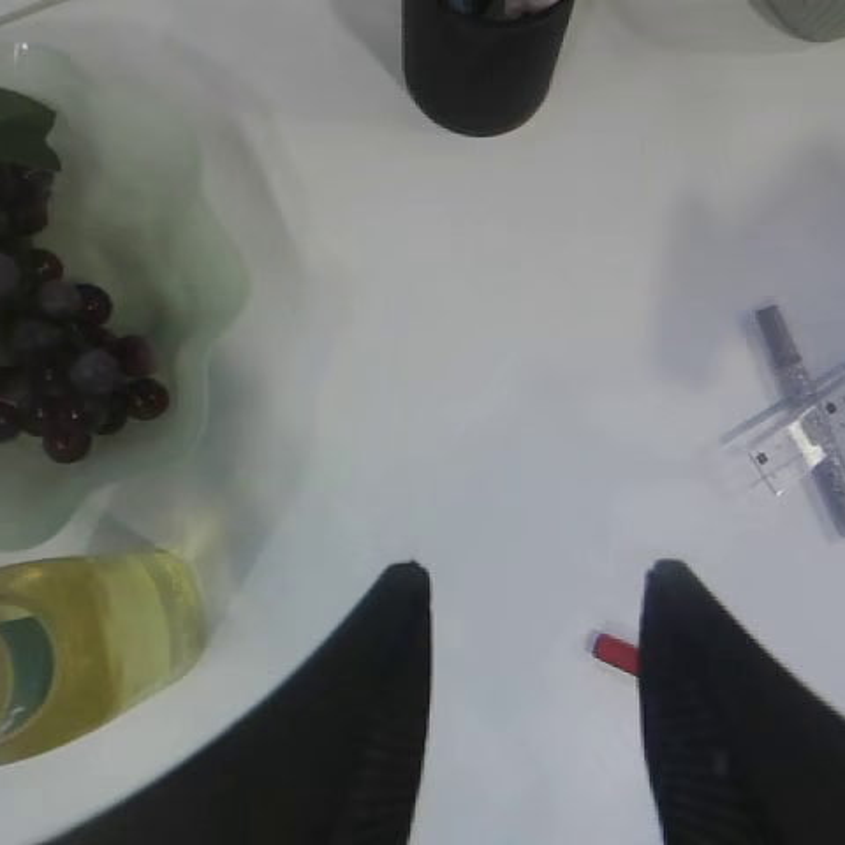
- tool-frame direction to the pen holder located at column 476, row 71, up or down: up
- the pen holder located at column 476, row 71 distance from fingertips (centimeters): 33
